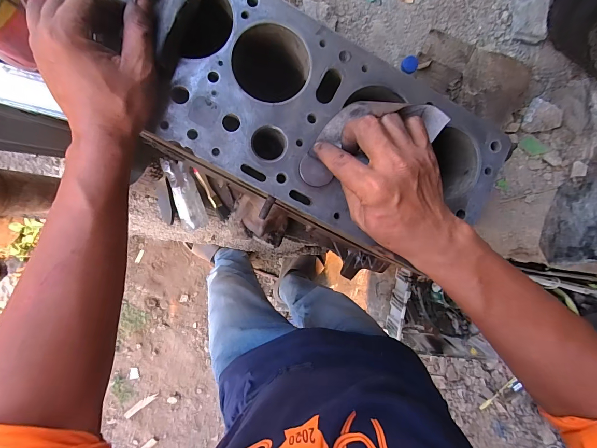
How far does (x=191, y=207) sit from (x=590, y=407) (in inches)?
29.93

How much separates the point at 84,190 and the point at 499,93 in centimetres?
92.0

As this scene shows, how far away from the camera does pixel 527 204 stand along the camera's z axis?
909mm

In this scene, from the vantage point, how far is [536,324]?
272 mm

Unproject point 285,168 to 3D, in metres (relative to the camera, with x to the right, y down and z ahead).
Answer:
(-0.013, -0.057, 0.326)

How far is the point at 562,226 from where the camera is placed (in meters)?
0.851

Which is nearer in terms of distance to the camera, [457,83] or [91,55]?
[91,55]

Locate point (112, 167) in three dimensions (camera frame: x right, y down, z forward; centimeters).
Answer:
(-16.1, -4.8, 27.3)

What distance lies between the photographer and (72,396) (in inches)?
8.57

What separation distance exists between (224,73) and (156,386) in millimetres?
1523

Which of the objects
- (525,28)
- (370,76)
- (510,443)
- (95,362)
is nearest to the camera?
(95,362)

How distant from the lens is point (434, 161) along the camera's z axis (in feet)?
0.926

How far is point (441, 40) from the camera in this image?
0.799 metres

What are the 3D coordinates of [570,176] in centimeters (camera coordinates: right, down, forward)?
(75.8, -13.2, 88.2)

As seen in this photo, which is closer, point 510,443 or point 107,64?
point 107,64

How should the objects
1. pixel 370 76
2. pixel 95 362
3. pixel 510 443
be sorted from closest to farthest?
pixel 95 362 → pixel 370 76 → pixel 510 443

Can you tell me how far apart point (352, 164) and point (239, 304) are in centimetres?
52.2

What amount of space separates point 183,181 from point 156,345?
934 mm

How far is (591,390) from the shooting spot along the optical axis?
0.259 meters

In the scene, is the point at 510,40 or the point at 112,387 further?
the point at 112,387

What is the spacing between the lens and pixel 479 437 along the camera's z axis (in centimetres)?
171.8

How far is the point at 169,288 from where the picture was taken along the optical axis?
1.322 m

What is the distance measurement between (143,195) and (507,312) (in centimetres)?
83.4
